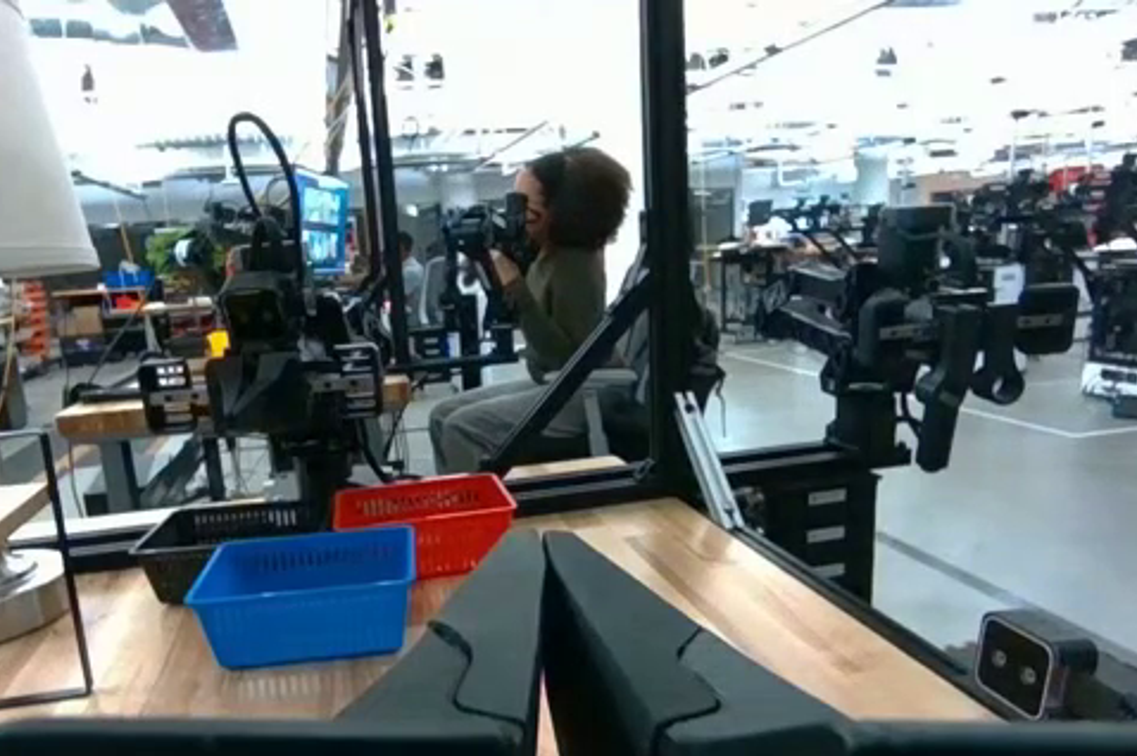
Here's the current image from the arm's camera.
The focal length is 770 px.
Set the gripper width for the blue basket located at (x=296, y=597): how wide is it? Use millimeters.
About 143 mm
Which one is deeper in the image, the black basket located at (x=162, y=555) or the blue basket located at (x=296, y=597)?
The black basket
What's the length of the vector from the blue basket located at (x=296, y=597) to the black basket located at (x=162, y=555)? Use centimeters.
About 16.7 cm
